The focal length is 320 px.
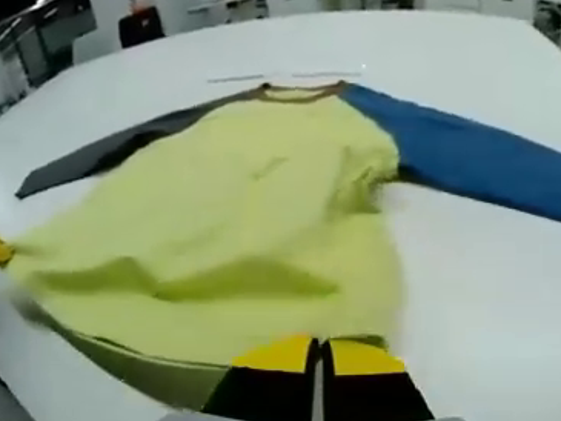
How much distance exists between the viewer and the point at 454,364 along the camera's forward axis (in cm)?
14.6

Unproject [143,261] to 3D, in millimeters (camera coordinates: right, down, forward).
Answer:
(-94, 36, 210)

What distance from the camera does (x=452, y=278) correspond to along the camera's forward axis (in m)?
0.182

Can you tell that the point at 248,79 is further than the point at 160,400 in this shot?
Yes

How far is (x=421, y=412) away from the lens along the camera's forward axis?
0.208 feet

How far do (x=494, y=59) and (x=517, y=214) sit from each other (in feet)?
1.368

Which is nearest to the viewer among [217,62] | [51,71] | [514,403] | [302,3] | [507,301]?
[514,403]

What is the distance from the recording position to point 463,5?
5.362 feet

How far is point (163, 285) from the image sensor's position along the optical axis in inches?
7.81

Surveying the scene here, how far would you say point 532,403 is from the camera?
0.368ft

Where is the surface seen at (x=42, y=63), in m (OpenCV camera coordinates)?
(-3.685, -2.084, 3.586)

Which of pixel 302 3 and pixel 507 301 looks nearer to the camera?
pixel 507 301

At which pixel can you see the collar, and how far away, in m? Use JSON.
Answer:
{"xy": [300, 91], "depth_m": 0.428}

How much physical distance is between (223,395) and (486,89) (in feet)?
1.515

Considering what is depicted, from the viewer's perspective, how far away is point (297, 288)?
0.585 ft

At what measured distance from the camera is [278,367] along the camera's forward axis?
0.089 meters

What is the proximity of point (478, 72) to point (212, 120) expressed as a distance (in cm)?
40.4

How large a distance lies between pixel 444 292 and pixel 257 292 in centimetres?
11.3
